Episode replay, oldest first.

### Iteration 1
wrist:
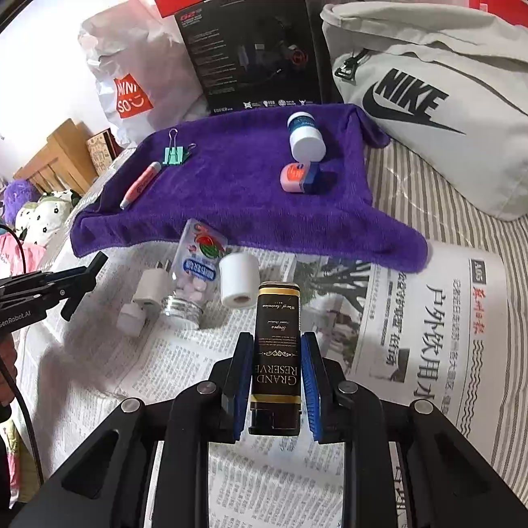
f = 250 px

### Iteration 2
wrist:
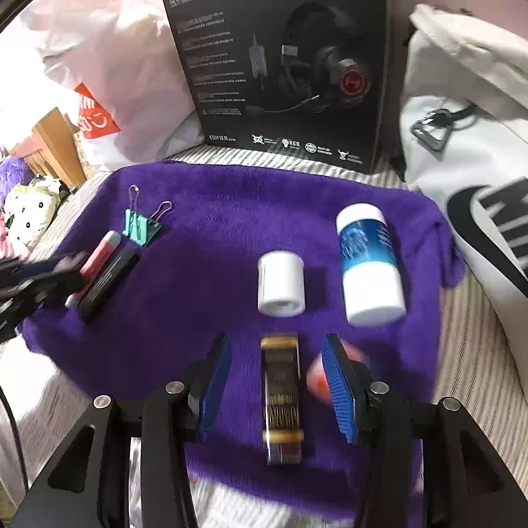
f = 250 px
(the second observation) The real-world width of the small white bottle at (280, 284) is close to 0.028 metres.
